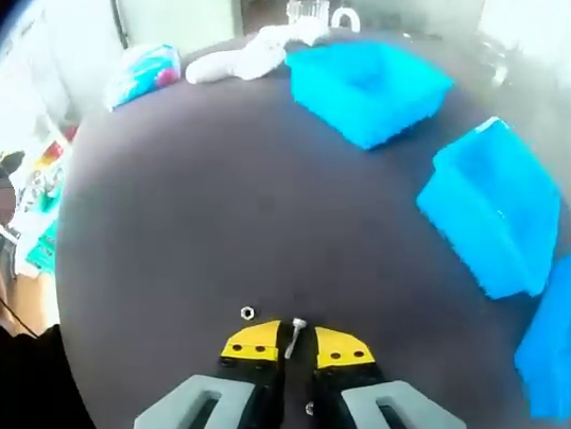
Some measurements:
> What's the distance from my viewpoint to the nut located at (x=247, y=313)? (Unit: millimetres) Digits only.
125
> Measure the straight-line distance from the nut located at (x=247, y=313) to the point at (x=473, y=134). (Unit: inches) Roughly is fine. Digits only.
9
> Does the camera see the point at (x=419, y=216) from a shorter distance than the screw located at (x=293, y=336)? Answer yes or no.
no
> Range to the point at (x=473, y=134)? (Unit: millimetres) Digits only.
127
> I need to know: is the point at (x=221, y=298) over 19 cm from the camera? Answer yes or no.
no
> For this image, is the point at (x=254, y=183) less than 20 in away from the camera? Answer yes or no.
yes
